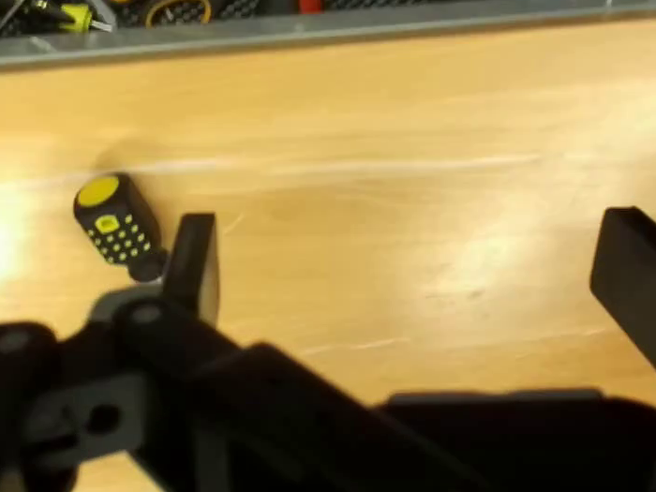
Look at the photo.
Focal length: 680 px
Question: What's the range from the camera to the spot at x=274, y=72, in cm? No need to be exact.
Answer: About 32 cm

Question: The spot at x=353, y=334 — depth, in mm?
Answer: About 422 mm

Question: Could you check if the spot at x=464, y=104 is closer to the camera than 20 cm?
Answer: No

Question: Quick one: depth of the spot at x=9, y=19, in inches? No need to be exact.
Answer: About 15 in

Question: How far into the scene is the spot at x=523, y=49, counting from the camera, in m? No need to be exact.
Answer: About 0.33 m

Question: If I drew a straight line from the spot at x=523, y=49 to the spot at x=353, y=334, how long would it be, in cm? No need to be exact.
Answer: About 19 cm

